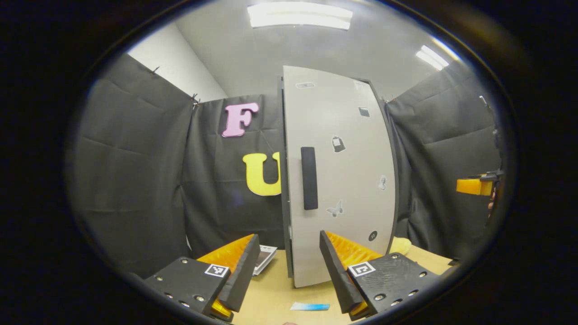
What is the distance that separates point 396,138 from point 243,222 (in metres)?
1.350

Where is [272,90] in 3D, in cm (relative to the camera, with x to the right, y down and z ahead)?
(-29.7, -165.5, 251.0)

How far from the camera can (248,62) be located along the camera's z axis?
65.38 inches

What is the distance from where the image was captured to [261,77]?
6.831 feet

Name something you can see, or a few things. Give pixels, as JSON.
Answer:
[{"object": "cabinet door", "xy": [343, 180]}]

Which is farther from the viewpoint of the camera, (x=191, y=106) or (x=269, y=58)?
(x=269, y=58)

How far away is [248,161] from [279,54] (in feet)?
6.257

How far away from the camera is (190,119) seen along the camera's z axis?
101.4cm

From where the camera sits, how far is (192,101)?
102.4cm

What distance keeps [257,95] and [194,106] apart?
2.054 ft

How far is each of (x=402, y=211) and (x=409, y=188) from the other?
20.6 centimetres

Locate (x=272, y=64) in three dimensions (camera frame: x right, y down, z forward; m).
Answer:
(-0.231, -1.790, 1.771)

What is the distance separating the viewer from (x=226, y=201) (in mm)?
926

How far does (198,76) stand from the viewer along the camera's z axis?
1.417m

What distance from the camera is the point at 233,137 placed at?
41.03 inches

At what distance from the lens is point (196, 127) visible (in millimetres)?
1016

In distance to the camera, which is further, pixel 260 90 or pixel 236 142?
pixel 260 90
